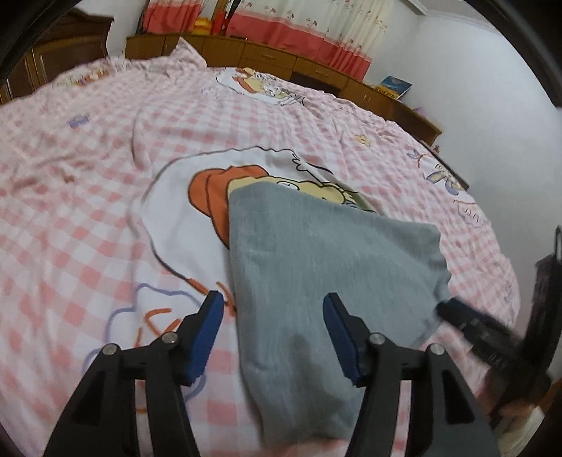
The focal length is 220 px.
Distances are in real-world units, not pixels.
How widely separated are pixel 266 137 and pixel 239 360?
0.33 metres

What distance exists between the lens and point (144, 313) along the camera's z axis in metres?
0.12

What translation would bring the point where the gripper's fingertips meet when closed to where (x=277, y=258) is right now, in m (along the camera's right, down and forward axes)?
(0.004, -0.021, 0.036)

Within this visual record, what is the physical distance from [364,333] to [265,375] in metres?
0.07

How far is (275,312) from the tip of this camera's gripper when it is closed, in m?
0.02

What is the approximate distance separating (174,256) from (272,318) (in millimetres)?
91

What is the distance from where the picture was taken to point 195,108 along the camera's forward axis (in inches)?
13.40

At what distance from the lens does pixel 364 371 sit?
2.46 inches

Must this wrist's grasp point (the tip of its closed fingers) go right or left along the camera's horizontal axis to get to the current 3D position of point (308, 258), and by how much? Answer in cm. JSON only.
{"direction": "right", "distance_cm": 3.1}

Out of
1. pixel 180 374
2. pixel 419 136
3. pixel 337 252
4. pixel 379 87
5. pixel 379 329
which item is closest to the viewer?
pixel 180 374

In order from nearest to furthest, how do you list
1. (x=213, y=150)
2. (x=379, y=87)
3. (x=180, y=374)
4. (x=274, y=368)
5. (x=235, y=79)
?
(x=180, y=374) < (x=274, y=368) < (x=213, y=150) < (x=235, y=79) < (x=379, y=87)

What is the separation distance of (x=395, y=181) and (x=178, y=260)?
0.45 m

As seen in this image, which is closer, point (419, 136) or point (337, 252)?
point (337, 252)

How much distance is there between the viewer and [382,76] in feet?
6.58

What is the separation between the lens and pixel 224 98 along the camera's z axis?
40.6 centimetres

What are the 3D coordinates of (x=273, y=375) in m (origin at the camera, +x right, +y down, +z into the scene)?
(0.001, 0.082, 0.111)

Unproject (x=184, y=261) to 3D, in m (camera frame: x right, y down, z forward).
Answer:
(-0.068, 0.017, 0.159)

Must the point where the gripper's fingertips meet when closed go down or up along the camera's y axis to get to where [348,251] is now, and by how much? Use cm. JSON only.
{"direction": "up", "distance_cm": 2.4}

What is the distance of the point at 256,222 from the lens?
0.591 feet

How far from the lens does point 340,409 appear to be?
0.10 metres

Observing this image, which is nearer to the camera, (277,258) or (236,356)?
(236,356)

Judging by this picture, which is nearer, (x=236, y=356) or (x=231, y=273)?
(x=236, y=356)

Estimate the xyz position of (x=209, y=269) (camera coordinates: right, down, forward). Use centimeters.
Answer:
(-4.9, 2.3, 16.2)

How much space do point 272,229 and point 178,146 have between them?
0.710 ft

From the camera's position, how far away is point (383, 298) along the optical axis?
17.9 cm

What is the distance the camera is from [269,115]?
0.40 meters

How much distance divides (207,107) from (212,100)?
0.188ft
